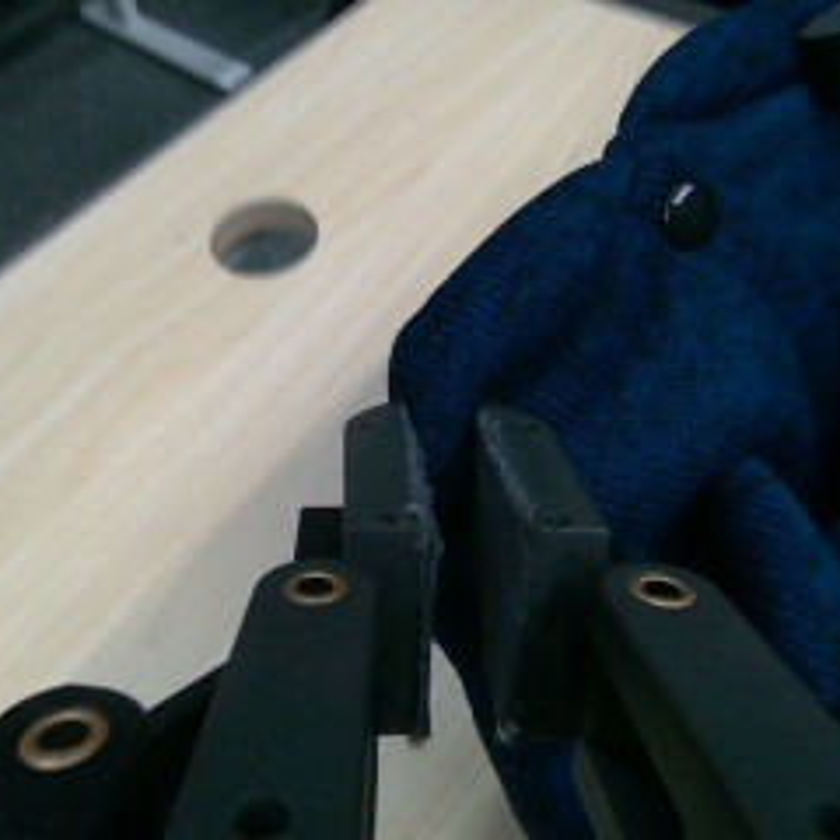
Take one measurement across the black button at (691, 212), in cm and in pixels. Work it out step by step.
Physical size ≈ 1.1 cm
Edges: (691, 183), (691, 250)
Size in pixels = 250 - 183 = 67 px
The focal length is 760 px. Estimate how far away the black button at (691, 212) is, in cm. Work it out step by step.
Distance = focal length · physical size / size in pixels = 760 · 1.1 / 67 = 12.5 cm
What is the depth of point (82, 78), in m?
1.781
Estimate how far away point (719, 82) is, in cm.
14.8
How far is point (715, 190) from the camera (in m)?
0.134
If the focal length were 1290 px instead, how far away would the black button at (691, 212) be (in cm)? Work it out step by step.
Distance = focal length · physical size / size in pixels = 1290 · 1.1 / 67 = 21.2 cm
